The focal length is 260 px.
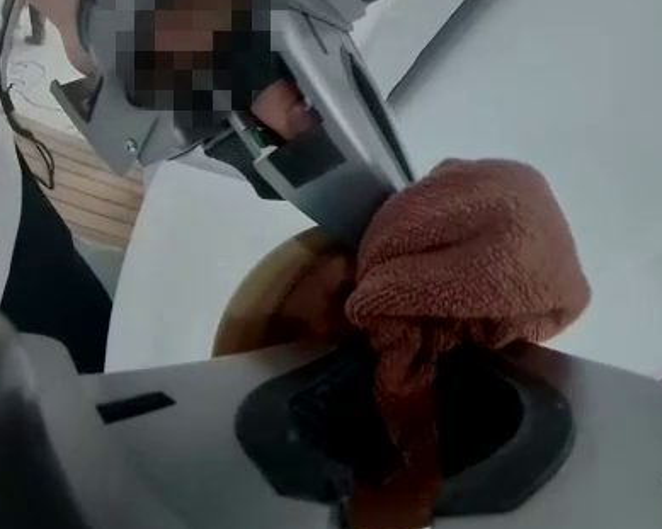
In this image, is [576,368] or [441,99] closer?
[576,368]

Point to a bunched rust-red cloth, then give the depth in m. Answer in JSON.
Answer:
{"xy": [463, 254], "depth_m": 0.075}

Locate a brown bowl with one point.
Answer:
(274, 295)

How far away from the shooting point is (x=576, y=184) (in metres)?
0.205

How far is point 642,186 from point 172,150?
38.7cm

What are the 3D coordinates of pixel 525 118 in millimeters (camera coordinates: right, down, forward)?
(273, -204, 257)

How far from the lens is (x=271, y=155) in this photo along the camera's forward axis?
70 mm

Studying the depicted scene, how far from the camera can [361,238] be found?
8.4cm

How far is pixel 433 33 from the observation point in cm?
34.1

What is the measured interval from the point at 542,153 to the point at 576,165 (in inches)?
2.05

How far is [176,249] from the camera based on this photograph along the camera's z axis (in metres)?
0.419

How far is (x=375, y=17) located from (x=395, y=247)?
502 mm

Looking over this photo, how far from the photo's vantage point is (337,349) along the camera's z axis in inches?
3.67

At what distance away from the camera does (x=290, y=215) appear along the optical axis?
0.558 meters

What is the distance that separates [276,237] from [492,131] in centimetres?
44.1

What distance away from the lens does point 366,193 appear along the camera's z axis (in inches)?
2.88

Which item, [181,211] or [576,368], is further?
[181,211]

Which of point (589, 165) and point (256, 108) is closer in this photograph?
point (256, 108)

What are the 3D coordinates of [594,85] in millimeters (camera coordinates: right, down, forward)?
(323, -213, 158)
